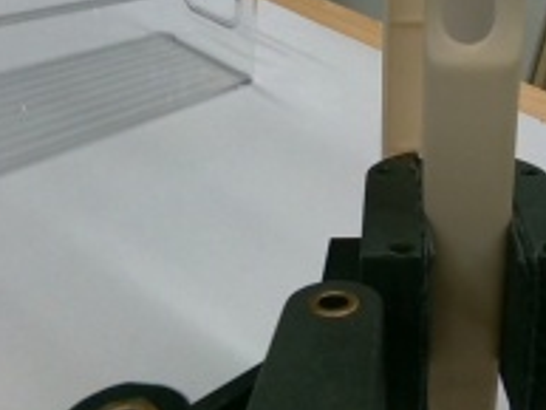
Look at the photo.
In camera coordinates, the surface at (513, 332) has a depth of 0.078 m.
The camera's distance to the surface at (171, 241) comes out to 0.282 m.
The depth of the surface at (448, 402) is 0.086 m.
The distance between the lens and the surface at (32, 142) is 0.330 m.
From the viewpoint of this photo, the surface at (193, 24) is 0.358 m away.
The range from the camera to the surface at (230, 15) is 0.370 m.
